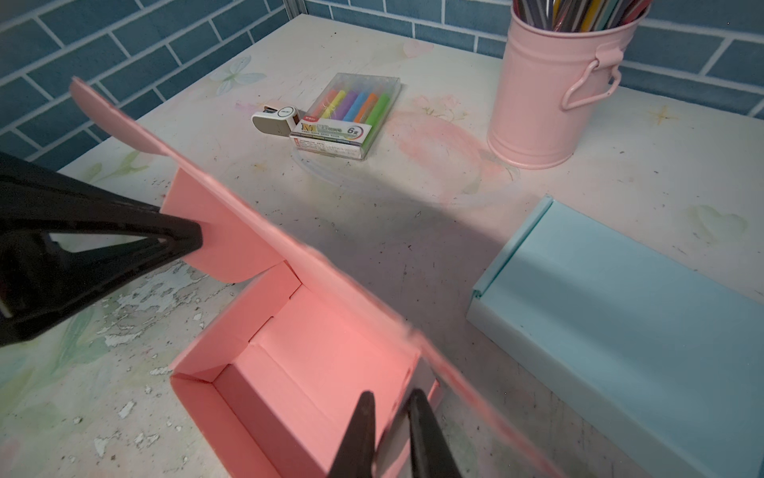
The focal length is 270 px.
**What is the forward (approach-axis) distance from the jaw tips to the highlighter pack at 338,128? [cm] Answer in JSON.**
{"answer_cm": 30.1}

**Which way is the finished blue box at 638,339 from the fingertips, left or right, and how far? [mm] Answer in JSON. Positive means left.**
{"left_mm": -148}

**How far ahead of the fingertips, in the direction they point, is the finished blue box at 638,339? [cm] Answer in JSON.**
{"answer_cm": 5.6}

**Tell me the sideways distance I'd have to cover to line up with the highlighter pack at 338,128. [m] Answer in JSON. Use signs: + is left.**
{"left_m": 0.058}

